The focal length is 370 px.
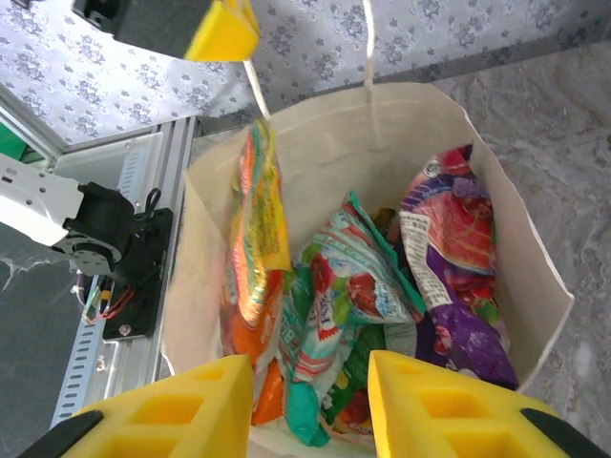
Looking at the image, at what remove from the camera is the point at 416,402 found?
6.6cm

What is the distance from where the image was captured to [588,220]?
41.3 cm

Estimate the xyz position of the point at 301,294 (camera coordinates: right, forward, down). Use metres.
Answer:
(-0.004, 0.264, 0.046)

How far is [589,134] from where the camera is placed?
0.471 m

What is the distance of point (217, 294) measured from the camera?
0.229 meters

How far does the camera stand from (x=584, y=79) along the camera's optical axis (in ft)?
1.699

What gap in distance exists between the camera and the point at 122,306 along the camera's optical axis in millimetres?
490

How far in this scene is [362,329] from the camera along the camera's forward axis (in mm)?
273

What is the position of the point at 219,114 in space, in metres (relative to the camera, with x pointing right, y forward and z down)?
(-0.164, 0.698, -0.215)

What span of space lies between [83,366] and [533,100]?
705 millimetres

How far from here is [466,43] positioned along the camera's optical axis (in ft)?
1.977

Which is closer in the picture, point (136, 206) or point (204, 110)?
point (136, 206)

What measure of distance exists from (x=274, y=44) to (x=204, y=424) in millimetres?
619

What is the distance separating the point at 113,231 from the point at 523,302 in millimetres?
404

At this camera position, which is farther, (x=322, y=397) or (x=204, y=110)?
(x=204, y=110)

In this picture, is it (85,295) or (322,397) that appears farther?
(85,295)

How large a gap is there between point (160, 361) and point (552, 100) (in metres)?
0.623

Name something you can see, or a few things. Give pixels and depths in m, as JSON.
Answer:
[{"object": "orange-yellow packet", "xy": [256, 229], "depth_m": 0.158}]
